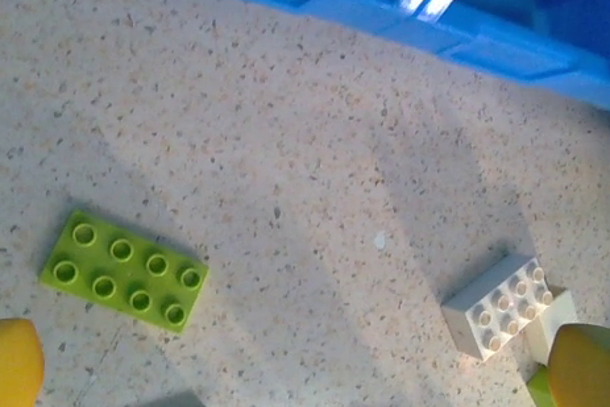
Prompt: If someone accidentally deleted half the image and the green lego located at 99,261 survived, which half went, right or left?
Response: right

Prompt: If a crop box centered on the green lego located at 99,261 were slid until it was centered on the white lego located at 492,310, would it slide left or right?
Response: right

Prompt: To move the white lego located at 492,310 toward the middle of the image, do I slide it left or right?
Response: left

